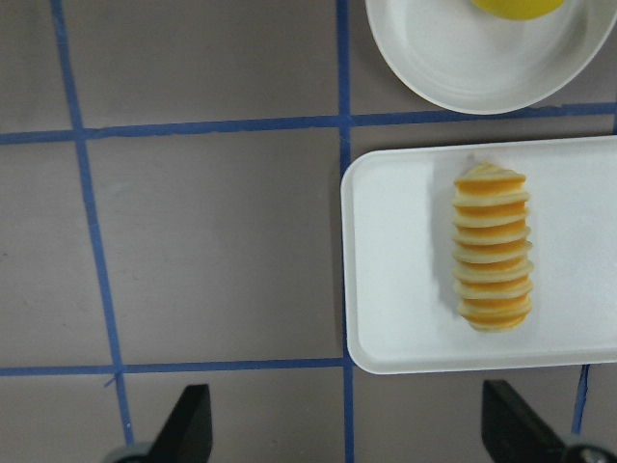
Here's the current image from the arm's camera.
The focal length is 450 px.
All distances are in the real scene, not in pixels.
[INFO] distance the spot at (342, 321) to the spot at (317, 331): 2.4 cm
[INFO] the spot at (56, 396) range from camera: 42.3 cm
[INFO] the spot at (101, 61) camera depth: 34.9 cm
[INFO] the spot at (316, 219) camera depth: 38.0 cm
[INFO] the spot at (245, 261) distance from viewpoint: 39.0 cm
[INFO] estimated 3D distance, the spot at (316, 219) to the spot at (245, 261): 7.3 cm
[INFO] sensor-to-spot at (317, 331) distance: 40.6 cm
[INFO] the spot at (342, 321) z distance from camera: 40.4 cm
